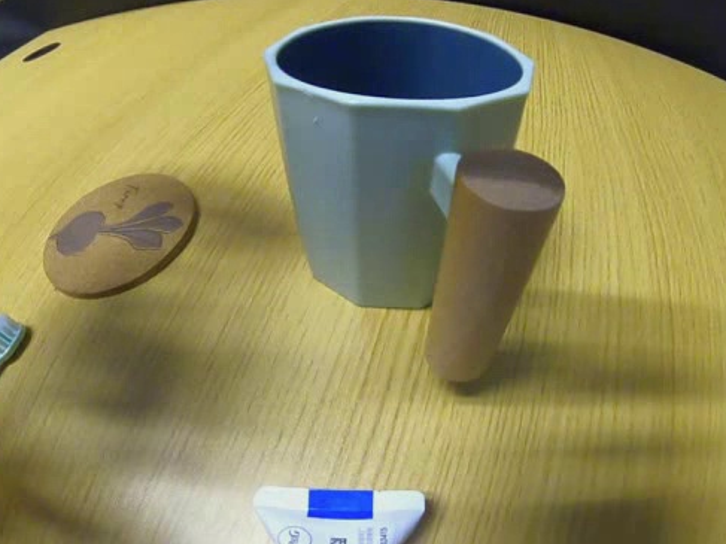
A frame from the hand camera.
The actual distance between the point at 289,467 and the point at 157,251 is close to 12.4 centimeters.
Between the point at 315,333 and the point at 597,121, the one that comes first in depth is the point at 315,333.
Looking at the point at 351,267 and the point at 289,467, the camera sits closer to the point at 289,467.
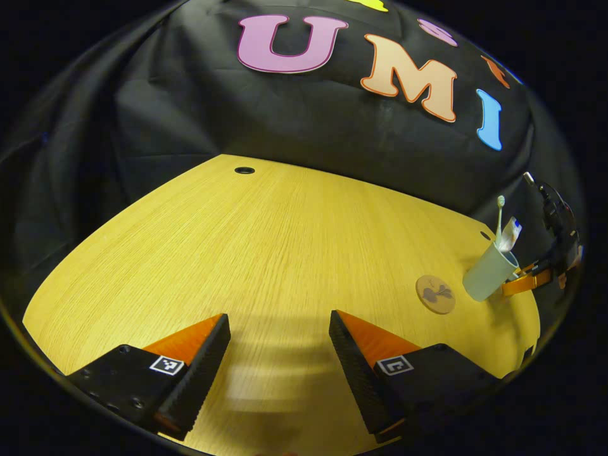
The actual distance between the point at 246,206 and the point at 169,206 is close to 13.0 centimeters.
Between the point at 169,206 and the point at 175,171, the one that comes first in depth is the point at 169,206.
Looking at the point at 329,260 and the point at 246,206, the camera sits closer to the point at 329,260.
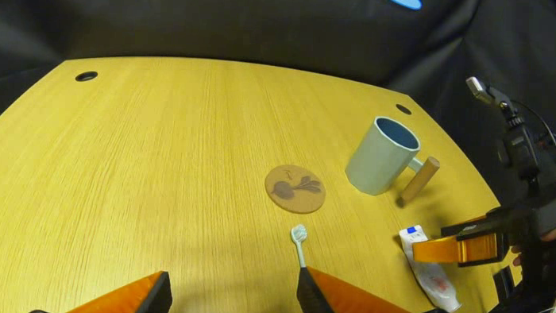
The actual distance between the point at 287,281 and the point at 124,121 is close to 34.9 centimeters.
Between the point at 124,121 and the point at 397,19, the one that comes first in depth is the point at 124,121.
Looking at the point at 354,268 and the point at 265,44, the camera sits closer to the point at 354,268.
